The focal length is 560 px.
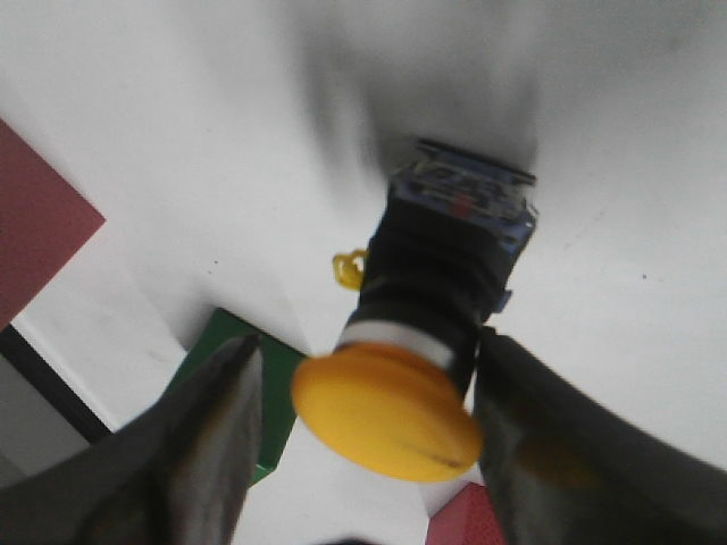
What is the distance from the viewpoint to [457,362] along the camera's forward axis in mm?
106

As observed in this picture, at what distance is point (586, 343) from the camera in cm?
17.6

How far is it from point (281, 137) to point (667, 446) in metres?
0.119

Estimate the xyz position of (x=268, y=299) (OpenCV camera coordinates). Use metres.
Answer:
(-0.036, 0.020, 0.211)

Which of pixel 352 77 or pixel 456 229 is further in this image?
pixel 352 77

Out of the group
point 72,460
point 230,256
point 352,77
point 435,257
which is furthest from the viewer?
point 230,256

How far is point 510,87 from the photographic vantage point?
0.418 feet

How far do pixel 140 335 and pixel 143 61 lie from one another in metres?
0.145

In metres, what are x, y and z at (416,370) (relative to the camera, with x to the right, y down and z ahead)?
(0.009, 0.022, 0.099)

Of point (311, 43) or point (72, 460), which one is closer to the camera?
point (72, 460)

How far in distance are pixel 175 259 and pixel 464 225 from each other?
13.2cm

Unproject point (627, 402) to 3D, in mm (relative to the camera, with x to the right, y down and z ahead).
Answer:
(89, 52, 189)

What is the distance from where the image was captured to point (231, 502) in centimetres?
10.1

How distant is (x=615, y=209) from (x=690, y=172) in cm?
1.9

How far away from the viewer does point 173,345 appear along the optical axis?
0.836 feet

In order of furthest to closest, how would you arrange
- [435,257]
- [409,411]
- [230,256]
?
1. [230,256]
2. [435,257]
3. [409,411]

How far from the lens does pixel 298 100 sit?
148 millimetres

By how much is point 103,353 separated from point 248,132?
0.585ft

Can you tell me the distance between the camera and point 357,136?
15.0 centimetres

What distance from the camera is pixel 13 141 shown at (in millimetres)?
180

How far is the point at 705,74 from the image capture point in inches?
4.47

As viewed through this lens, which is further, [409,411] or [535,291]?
[535,291]

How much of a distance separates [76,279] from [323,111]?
0.507 feet
